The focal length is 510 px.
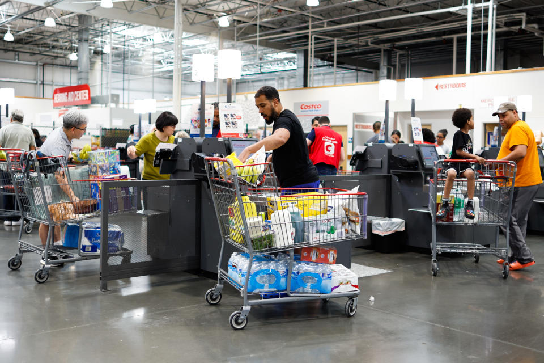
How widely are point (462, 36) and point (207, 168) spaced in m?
15.9

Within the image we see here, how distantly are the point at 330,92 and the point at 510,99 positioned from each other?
508 centimetres

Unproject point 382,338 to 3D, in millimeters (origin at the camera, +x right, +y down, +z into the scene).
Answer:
(682, 973, 3150)

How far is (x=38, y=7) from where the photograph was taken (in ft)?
53.2

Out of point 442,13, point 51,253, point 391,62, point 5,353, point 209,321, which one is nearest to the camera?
point 5,353

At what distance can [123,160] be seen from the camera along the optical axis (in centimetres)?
959

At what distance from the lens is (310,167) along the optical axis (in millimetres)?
3645

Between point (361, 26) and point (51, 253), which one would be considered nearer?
point (51, 253)

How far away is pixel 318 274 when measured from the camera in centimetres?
351

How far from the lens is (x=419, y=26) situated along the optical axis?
1702cm

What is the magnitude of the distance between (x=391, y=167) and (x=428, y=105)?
7.06 meters

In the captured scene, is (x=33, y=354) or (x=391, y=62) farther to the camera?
(x=391, y=62)

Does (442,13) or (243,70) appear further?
(243,70)

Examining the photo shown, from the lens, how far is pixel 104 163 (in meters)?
4.66

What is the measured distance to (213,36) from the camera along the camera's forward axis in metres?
17.1

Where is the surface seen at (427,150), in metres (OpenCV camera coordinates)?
(1.79, -0.36, 5.87)

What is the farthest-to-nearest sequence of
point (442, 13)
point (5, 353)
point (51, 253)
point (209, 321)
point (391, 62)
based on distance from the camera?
point (391, 62) → point (442, 13) → point (51, 253) → point (209, 321) → point (5, 353)

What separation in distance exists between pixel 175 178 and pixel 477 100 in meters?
8.96

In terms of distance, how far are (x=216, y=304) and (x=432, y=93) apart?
10149mm

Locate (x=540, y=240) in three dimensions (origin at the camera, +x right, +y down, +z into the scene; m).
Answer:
(3.82, 0.84, 7.25)

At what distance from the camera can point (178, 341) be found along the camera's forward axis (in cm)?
302

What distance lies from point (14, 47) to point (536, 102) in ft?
72.9

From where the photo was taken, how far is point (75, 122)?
15.6ft
